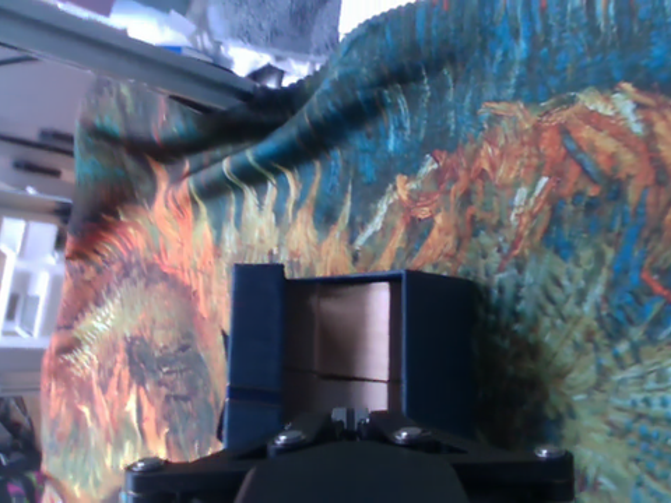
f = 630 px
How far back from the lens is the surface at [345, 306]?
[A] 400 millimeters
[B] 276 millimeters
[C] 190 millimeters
A
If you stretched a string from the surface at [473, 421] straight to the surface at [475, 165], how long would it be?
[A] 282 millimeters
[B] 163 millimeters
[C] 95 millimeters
B
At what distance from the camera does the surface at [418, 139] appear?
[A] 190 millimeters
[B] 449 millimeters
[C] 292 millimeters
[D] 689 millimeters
B
